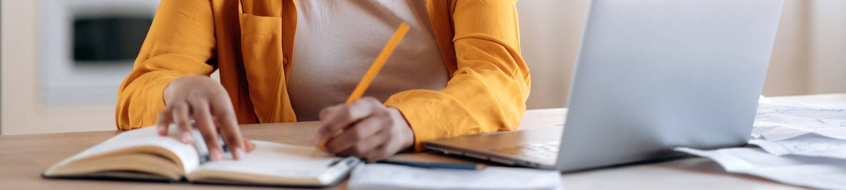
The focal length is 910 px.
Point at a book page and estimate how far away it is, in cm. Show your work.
Location: (274, 166)
Endpoints: (186, 174), (350, 166)
Span in the image = √((350 - 186)² + (174 - 166)²) = 164 px
Real span ≈ 15.5 cm
Distance from the camera = focal length · real span / span in the image = 910 · 15.5 / 164 = 86.0 cm
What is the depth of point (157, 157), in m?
0.862
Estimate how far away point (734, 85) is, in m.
0.978
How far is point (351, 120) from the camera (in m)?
0.946
